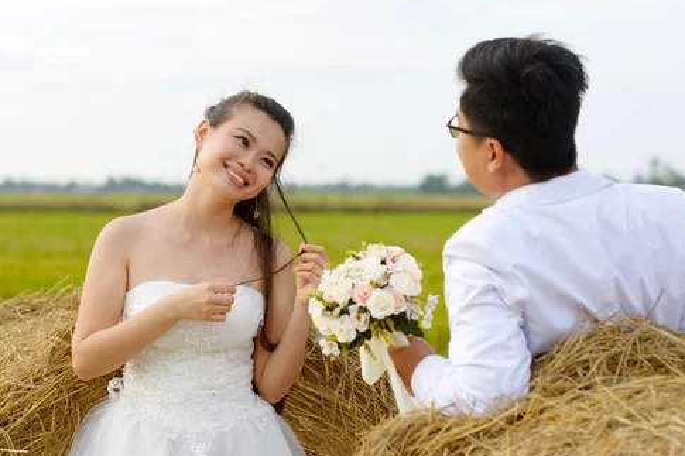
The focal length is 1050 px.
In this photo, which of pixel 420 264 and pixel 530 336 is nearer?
pixel 530 336

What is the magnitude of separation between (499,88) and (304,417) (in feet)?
6.71

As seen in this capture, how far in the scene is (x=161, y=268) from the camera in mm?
3581

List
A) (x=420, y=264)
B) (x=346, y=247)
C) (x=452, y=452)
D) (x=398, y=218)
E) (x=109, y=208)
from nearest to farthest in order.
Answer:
(x=452, y=452) < (x=420, y=264) < (x=346, y=247) < (x=398, y=218) < (x=109, y=208)

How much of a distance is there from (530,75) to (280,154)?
131 cm

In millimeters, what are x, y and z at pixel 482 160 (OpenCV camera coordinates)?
(358, -173, 2674)

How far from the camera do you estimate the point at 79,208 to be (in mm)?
47294

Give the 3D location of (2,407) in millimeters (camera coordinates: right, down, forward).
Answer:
(-1238, 653, 3816)

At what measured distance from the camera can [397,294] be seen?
9.21 feet

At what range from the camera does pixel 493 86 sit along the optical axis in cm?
260

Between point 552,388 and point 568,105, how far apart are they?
27.6 inches

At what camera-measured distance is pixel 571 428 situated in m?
2.35

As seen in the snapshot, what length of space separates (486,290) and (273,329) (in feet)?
4.51

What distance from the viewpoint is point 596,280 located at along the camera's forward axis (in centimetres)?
257

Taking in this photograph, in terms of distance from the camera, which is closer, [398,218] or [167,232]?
[167,232]

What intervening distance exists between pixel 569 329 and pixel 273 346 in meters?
1.37

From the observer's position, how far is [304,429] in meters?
4.22

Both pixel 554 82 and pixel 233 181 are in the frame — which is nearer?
pixel 554 82

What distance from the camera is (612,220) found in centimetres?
259

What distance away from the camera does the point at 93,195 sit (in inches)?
2442

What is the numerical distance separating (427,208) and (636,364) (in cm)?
4627

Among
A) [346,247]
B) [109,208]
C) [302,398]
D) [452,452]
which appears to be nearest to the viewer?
[452,452]

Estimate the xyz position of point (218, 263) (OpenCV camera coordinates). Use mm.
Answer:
(-437, 124, 3686)
